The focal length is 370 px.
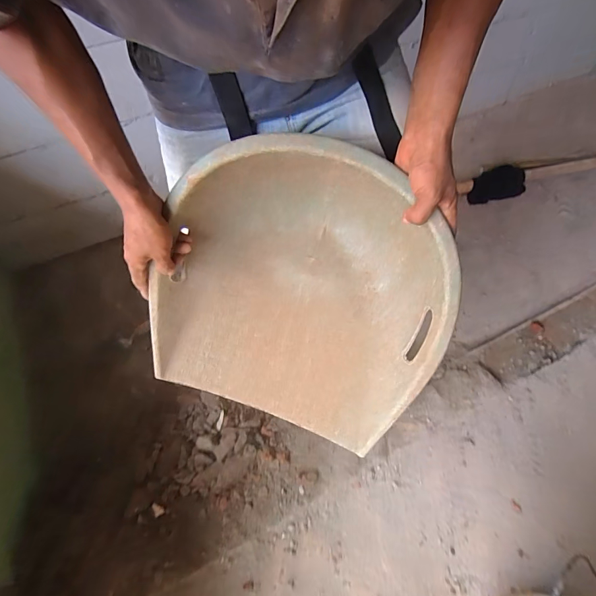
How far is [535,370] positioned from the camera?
40.12 inches

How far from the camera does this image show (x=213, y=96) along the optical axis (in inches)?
19.18

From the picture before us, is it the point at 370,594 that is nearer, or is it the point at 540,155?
the point at 370,594

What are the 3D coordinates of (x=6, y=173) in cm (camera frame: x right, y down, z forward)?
(-81.7, -34.9, 105.1)

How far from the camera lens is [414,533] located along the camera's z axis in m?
0.828

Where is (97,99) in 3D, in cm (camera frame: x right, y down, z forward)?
(-22.2, -22.0, 41.5)

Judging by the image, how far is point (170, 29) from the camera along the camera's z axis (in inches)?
10.67

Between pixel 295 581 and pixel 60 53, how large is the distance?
0.963 meters

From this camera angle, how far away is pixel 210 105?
498 mm

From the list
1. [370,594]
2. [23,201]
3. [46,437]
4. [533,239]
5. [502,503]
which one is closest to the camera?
[370,594]

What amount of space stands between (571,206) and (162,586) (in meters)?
1.684

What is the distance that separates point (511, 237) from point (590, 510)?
0.867 metres

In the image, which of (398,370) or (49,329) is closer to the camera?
(398,370)

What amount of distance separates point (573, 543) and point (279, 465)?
65.6cm

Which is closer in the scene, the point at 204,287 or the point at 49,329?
the point at 204,287

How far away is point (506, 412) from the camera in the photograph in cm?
95.8

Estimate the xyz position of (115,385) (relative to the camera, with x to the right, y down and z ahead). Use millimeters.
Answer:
(-524, 251, 1076)

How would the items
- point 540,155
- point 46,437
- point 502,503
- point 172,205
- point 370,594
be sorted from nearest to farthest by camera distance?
point 172,205, point 370,594, point 502,503, point 46,437, point 540,155

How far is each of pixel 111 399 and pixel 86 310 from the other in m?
0.314

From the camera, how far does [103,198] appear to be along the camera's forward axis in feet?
4.026

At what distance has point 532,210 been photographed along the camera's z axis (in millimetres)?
1392

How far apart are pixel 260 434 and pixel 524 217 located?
120.8 centimetres

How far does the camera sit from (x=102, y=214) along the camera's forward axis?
4.164ft
